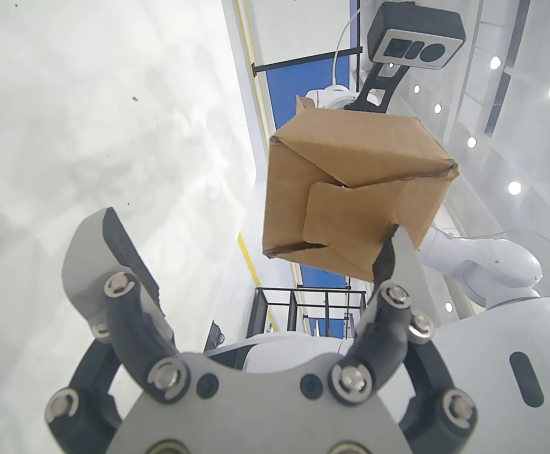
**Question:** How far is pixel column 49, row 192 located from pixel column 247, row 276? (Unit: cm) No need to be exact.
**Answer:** The direct distance between pixel column 49, row 192 and pixel column 247, row 276 works out to 229 cm.

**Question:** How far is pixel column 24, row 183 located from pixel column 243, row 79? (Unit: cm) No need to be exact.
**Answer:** The direct distance between pixel column 24, row 183 and pixel column 243, row 79 works out to 294 cm.

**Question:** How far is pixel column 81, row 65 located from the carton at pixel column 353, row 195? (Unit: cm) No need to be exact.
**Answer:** The direct distance between pixel column 81, row 65 and the carton at pixel column 353, row 195 works out to 22 cm.

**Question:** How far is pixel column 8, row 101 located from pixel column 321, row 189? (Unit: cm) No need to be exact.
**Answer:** The direct distance between pixel column 8, row 101 and pixel column 321, row 189 works out to 19 cm.

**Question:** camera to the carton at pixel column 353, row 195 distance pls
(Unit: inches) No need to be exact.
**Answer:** The depth of the carton at pixel column 353, row 195 is 5 in.

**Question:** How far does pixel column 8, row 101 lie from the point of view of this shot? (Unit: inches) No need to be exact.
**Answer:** The depth of pixel column 8, row 101 is 5 in.

